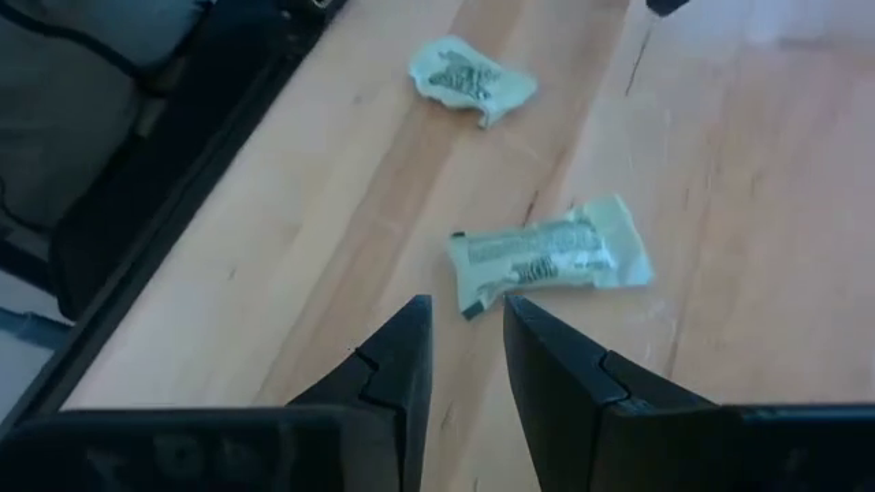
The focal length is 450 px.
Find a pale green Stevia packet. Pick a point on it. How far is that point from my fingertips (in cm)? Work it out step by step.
Where the fingertips would meet: at (478, 319), depth ≈ 10.9 cm
Pale green Stevia packet: at (581, 250), depth ≈ 13.4 cm
Ahead = object depth - fingertip depth = 13.4 - 10.9 = 2.5 cm
Right of the fingertips ≈ 3.4 cm
Down from the fingertips ≈ -1.6 cm
Total distance = sqrt(ahead^2 + right^2 + down^2) = sqrt(2.5^2 + 3.4^2 + (-1.6)^2) = 4.5 cm
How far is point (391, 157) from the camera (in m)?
0.18
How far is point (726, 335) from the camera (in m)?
0.12
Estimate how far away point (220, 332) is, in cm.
15.8
